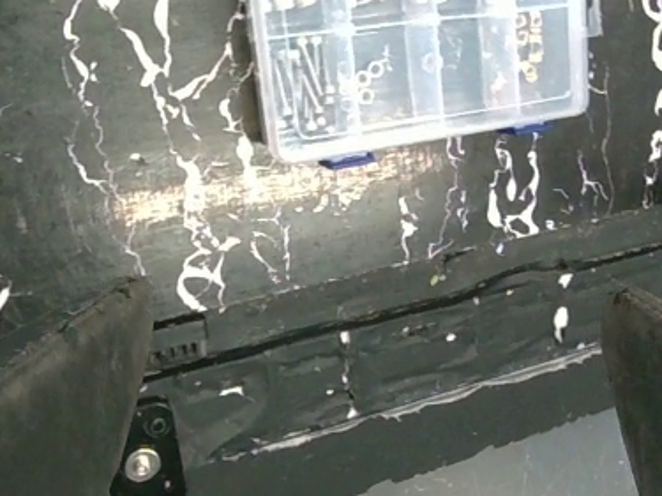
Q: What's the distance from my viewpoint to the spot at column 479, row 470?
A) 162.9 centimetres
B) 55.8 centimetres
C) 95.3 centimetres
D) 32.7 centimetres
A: B
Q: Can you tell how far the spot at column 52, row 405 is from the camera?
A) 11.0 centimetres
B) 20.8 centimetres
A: A
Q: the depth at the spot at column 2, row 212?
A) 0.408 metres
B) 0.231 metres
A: A
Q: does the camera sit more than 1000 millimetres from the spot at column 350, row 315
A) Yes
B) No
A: B
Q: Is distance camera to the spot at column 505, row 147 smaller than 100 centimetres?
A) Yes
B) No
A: A
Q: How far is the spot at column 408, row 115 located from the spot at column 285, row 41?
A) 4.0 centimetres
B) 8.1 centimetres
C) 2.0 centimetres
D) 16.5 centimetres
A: B
